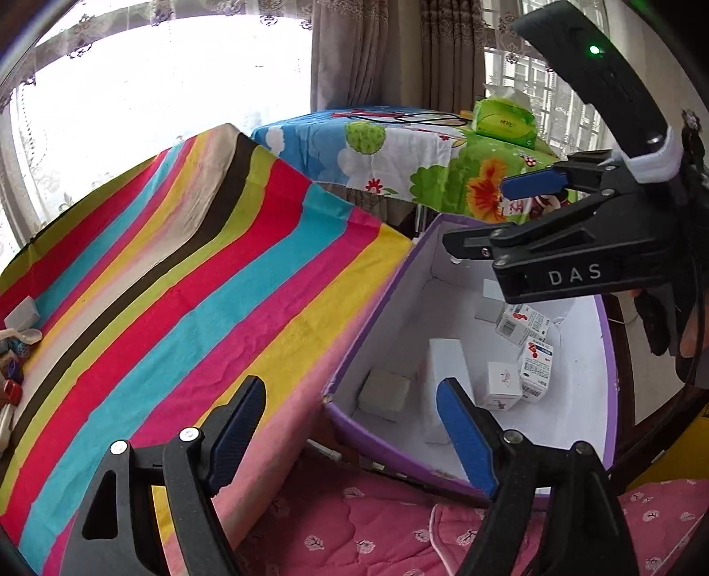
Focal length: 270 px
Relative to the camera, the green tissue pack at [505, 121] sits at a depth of 39 cm.
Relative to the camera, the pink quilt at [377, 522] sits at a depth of 16 cm.
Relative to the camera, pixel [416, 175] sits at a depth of 43 cm.
